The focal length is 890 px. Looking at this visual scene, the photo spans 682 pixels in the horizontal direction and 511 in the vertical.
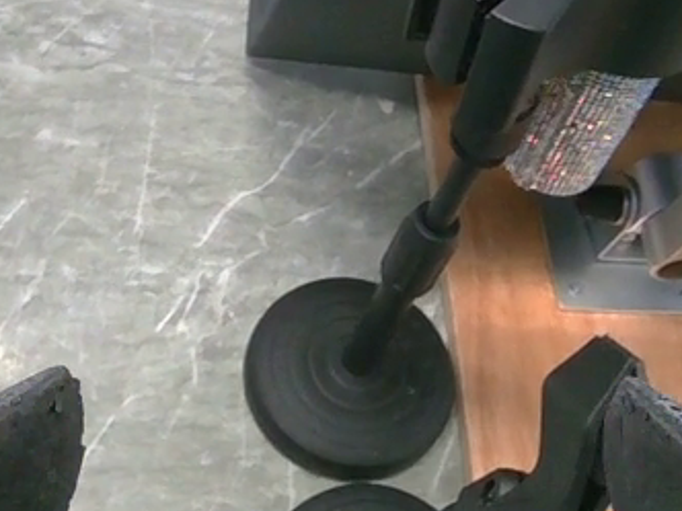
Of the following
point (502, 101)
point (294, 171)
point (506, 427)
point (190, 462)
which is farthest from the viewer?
point (294, 171)

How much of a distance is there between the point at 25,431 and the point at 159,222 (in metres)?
0.370

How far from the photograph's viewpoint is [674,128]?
600 mm

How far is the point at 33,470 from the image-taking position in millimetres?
127

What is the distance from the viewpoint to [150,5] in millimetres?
567

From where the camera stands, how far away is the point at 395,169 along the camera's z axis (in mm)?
543

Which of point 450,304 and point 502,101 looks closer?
point 502,101

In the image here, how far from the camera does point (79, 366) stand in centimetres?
43.8

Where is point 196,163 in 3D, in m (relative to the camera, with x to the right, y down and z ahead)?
(-0.082, -0.052, 0.513)

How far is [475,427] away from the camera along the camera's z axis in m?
0.453

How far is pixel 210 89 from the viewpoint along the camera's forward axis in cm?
54.4

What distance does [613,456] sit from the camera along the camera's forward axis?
141 mm

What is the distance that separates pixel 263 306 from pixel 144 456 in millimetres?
102

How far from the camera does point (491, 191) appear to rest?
1.755 feet

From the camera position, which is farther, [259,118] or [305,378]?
[259,118]

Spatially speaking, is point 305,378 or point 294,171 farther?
point 294,171

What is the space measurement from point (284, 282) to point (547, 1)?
283 mm

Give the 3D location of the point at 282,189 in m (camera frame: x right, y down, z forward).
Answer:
(-0.033, -0.038, 0.518)

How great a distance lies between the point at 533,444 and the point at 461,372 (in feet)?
0.173

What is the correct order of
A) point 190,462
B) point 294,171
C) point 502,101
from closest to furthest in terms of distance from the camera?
point 502,101 < point 190,462 < point 294,171

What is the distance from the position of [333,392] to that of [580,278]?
17.0cm

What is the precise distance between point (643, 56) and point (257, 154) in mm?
309

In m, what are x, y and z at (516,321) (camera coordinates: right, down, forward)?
(0.099, 0.037, 0.492)
